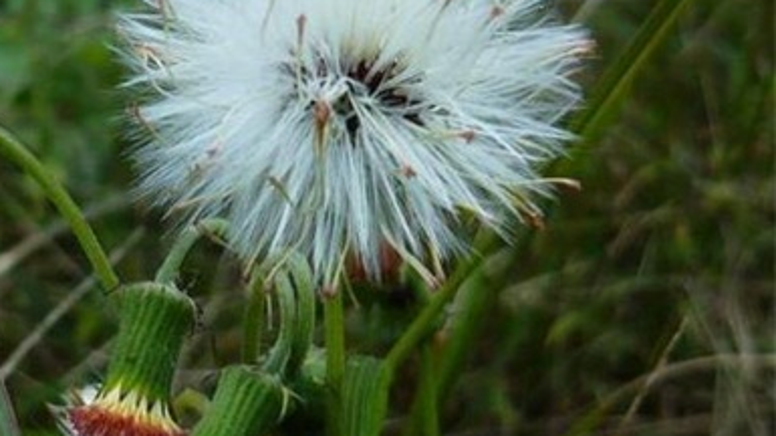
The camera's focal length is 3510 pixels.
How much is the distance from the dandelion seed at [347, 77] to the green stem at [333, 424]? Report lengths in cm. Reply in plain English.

Looks like 1.9 centimetres.

